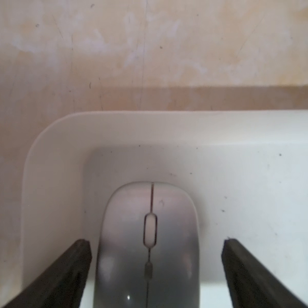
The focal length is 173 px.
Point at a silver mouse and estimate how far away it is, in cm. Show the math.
Location: (146, 203)
Edges: (98, 244), (198, 245)
Span in the image = √((198 - 98)² + (245 - 244)²) = 100 px
Physical span ≈ 5.3 cm
Distance from the camera = focal length · physical span / span in the image = 173 · 5.3 / 100 = 9.2 cm
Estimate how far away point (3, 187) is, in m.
0.114
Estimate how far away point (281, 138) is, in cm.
12.1
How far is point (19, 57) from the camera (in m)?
0.122
